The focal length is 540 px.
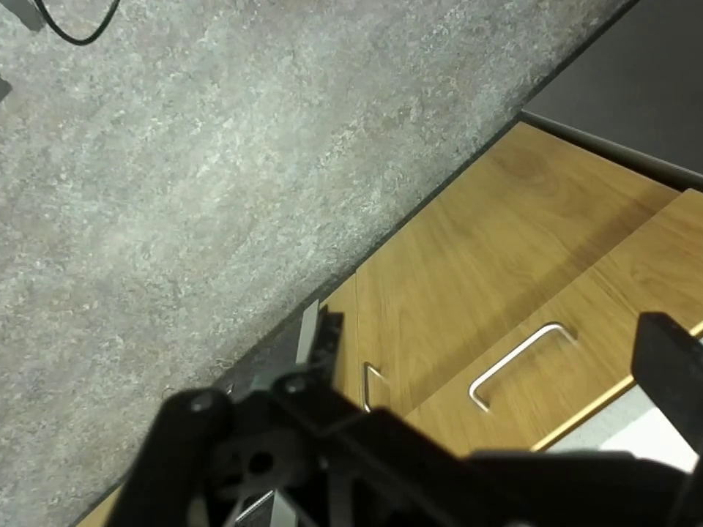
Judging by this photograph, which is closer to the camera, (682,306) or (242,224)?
(682,306)

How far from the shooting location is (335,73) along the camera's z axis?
110.8 centimetres

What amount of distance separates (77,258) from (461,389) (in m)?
1.032

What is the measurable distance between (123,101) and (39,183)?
0.266 m

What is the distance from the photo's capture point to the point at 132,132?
1.155 metres

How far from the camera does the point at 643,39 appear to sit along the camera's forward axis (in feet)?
2.668

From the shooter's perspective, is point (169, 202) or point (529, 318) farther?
point (169, 202)

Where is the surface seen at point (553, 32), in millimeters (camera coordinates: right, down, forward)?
(414, -473, 1079)

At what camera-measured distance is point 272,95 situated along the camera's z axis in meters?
1.125

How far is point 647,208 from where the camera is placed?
0.542 metres

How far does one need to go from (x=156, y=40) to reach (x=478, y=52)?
0.646 meters

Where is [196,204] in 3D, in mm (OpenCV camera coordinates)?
(-341, -131, 1212)

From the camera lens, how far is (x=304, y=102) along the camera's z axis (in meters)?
1.130

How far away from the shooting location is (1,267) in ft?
4.160

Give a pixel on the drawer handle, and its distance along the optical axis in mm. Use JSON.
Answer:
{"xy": [509, 359], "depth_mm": 500}

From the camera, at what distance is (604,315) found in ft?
1.513

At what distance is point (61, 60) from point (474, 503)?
1267 mm

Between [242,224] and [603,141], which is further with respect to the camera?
[242,224]
